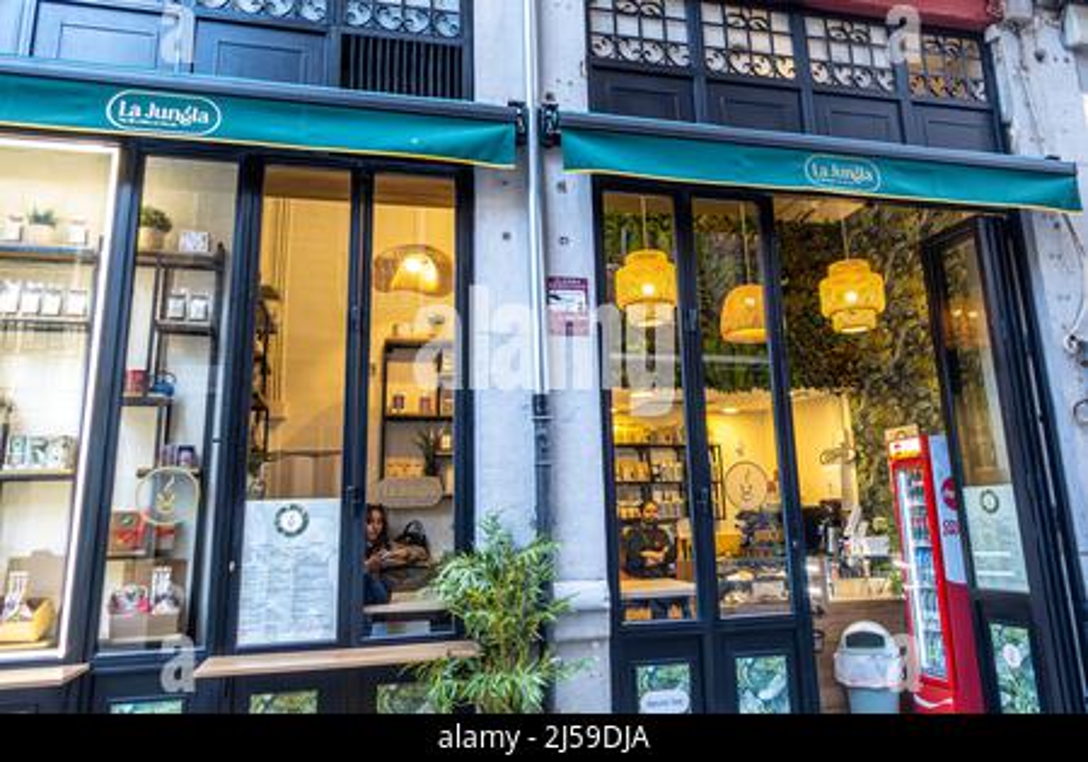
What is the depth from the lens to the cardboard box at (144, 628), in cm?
346.6
